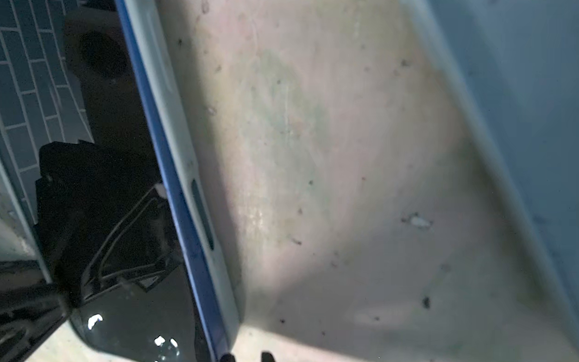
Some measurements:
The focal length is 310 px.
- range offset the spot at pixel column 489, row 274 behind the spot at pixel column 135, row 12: 21 millimetres.
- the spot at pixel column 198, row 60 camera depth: 82 millimetres.
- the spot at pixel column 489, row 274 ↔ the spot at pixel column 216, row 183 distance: 75 millimetres.
